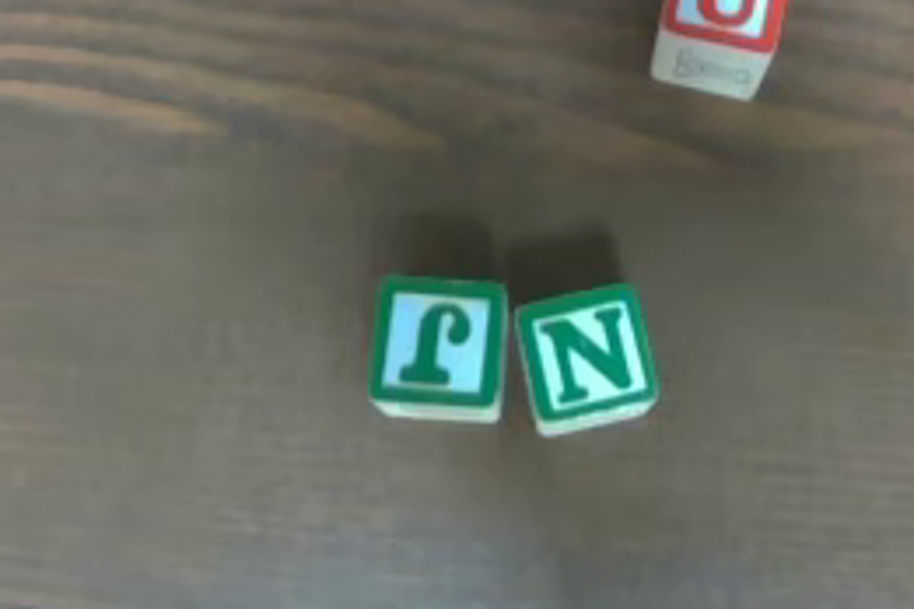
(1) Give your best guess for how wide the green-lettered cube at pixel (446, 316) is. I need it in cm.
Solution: 2.9 cm.
